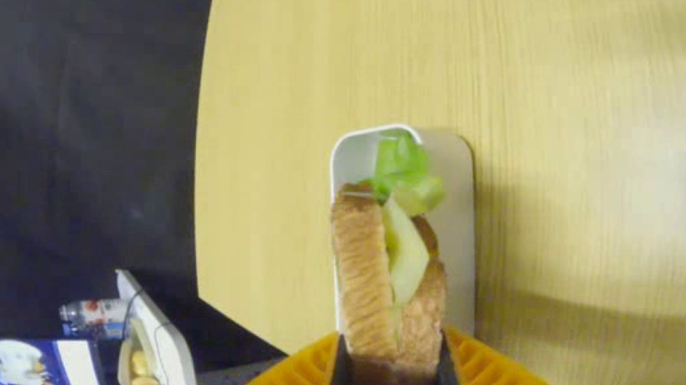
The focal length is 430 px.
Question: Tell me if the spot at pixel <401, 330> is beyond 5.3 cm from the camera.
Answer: Yes

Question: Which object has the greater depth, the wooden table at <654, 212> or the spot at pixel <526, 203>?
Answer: spot at pixel <526, 203>

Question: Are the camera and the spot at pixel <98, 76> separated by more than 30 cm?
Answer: Yes

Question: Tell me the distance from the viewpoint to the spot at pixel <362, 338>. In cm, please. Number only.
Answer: 12.3

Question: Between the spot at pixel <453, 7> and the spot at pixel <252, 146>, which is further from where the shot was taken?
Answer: spot at pixel <252, 146>

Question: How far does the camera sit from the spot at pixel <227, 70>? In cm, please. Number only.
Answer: 45.9

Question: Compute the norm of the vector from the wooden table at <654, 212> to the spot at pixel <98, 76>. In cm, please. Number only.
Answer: 93.5

